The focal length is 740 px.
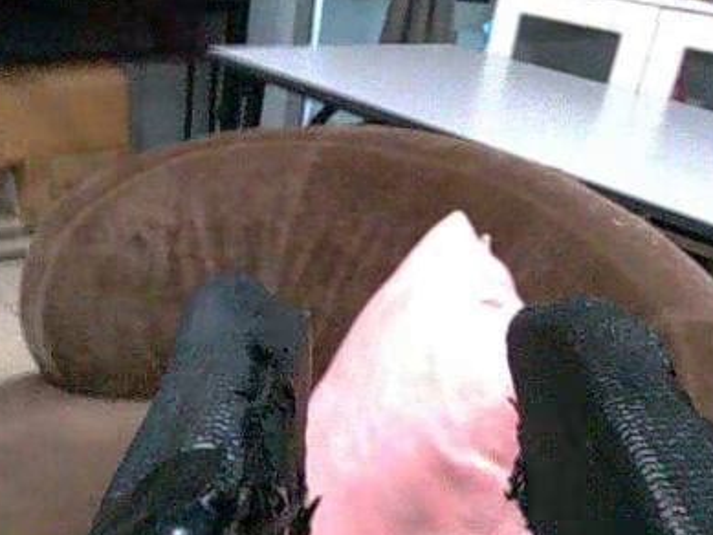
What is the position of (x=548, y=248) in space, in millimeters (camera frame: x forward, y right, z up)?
(700, 181, 18)

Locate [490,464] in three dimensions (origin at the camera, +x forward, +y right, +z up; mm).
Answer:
(424, 76, -111)

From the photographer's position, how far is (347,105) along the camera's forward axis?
102.6 cm

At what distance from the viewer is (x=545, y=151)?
897 millimetres

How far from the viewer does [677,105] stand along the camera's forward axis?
4.222 feet

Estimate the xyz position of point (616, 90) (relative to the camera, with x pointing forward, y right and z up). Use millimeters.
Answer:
(1335, 470, 318)

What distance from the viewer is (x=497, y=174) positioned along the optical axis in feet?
2.561

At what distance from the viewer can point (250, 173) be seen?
0.879 meters

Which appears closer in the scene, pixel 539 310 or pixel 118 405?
pixel 539 310

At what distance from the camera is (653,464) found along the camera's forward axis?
0.065 meters

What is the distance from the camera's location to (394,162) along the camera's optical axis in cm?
83.5

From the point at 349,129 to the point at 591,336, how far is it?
842 mm

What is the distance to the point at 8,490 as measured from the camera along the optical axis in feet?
2.336

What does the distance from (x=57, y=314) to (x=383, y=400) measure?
51.8cm

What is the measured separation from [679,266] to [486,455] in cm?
31.9

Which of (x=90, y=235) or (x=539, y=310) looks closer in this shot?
(x=539, y=310)

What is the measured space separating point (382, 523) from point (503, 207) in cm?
37.9

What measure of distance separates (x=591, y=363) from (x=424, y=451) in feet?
1.263

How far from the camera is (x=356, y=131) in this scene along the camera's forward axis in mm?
895

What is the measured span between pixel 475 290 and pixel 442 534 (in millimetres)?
158
